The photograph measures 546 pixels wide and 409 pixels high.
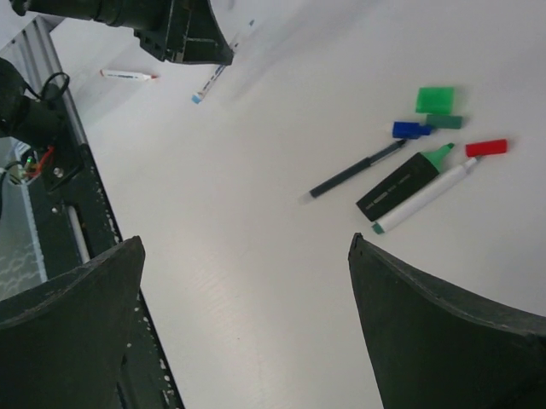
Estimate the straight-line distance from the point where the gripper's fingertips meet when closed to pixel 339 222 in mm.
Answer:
222

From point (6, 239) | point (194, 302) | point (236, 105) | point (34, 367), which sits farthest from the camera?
point (6, 239)

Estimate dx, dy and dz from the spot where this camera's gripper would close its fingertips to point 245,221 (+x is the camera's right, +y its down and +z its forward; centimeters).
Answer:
(-1.9, 0.2, 24.4)

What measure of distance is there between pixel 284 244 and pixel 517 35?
11.59 inches

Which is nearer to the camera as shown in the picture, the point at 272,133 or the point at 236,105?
the point at 272,133

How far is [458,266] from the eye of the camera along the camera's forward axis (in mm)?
312

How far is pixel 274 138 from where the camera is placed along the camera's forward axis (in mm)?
413

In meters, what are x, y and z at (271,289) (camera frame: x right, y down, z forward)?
(-0.002, 0.083, 0.361)

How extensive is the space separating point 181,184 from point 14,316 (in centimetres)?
37.6

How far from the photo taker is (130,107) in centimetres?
51.3

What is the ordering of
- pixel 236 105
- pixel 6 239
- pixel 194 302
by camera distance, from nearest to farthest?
pixel 194 302 → pixel 236 105 → pixel 6 239

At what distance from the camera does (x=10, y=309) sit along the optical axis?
7.5 centimetres

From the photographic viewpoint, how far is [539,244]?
29.9cm

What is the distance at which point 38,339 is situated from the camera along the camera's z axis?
2.82 inches

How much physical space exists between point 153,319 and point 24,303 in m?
0.34

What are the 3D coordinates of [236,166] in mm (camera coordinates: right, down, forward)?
(-42, -43, 418)

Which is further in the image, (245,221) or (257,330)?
(245,221)

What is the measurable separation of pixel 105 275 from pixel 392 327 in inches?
3.33

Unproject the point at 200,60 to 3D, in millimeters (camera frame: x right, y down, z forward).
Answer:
(-75, -150, 378)

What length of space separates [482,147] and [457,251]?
0.09 metres

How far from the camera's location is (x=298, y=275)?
35.6 centimetres

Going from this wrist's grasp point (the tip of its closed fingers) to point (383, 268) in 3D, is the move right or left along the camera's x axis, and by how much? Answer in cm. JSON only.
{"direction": "right", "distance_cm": 4.5}

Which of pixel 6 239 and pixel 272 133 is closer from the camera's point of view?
pixel 272 133

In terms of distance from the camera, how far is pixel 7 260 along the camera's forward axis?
0.50 metres

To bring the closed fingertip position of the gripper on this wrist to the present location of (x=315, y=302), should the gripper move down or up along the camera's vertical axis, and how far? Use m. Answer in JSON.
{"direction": "down", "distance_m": 0.073}

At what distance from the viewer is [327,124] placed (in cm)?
39.5

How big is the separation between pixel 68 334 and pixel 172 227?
0.35 m
